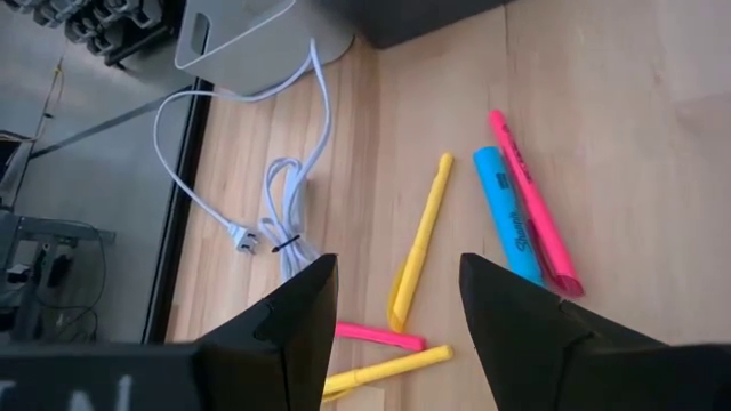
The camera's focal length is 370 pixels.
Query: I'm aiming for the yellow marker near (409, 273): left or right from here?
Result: right
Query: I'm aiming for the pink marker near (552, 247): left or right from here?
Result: right
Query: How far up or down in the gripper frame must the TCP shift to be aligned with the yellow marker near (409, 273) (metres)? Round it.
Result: down by 0.08
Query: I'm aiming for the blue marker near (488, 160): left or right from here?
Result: right
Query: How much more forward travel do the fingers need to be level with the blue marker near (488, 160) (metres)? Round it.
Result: 0.15
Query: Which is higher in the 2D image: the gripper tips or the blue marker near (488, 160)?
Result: The blue marker near (488, 160)
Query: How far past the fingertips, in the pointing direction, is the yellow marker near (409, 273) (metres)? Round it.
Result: 0.14
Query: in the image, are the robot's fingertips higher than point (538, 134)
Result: No
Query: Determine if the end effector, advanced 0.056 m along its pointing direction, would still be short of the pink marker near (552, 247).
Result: Yes
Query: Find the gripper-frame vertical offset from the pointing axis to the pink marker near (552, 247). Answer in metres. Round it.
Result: down by 0.04
